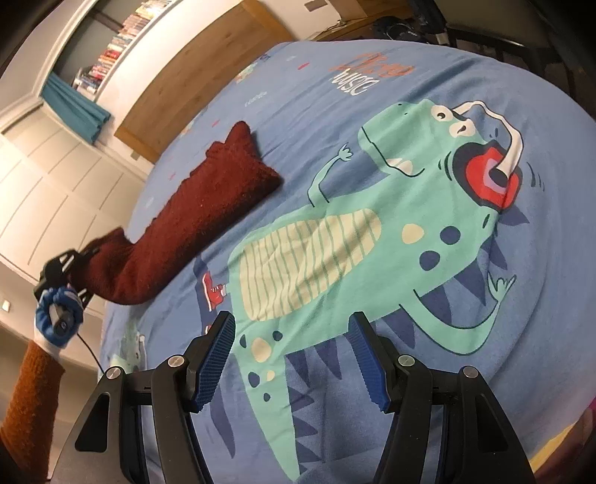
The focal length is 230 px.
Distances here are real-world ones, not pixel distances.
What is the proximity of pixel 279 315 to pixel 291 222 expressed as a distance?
8.1 cm

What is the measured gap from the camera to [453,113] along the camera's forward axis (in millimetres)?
144

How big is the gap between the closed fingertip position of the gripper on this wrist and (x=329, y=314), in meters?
0.032

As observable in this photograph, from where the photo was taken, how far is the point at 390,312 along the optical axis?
0.129m

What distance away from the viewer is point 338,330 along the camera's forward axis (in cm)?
14.4

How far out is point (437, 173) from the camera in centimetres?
13.8

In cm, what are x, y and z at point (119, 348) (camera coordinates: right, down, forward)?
(-41.7, 22.6, 39.7)

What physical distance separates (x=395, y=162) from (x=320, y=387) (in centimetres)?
17.8

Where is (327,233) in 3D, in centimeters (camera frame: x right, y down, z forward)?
(2.6, -1.5, 17.7)

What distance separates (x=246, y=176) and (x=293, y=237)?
0.113m

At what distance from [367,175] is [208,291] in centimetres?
19.9

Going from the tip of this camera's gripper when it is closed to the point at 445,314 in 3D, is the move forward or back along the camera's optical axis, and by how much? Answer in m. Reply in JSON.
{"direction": "back", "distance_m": 0.023}

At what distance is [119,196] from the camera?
4.833 feet

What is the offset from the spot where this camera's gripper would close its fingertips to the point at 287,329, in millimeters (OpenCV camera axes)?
(-6, 20, 36)

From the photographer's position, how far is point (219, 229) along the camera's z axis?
0.264 metres

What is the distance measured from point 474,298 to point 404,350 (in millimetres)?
51

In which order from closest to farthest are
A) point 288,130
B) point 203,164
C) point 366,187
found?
point 366,187, point 288,130, point 203,164

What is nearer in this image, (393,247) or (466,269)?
(466,269)

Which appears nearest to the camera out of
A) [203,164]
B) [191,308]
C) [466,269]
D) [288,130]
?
[466,269]

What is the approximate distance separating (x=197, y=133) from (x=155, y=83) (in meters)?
1.062

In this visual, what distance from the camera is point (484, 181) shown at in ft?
0.362

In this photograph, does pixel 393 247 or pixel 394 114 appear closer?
pixel 393 247

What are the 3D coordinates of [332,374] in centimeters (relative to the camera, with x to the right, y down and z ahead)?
(2.5, 7.9, 13.4)

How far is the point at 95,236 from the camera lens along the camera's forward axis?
1.145 metres

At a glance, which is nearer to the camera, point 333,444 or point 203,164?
point 333,444

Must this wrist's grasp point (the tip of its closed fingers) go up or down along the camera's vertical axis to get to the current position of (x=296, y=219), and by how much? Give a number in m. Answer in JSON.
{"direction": "up", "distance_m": 0.067}

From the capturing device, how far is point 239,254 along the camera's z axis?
23.1cm
